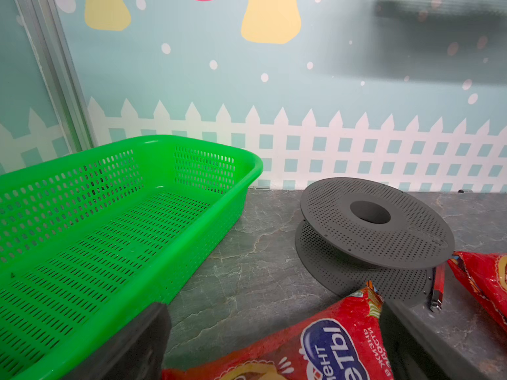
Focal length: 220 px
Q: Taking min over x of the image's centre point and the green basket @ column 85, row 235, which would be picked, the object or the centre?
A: the object
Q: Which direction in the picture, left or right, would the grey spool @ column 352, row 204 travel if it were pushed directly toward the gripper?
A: left
